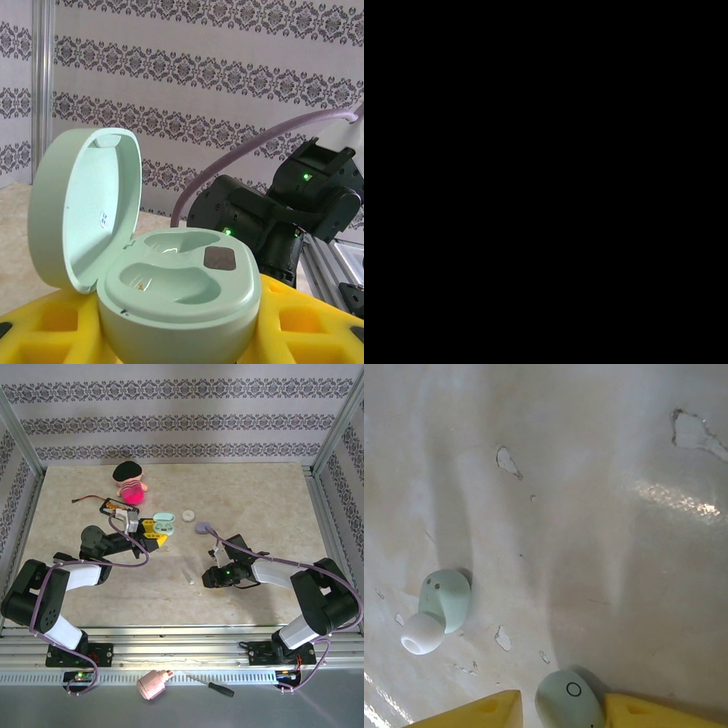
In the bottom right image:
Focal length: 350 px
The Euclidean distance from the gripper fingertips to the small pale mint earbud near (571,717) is 8 mm.
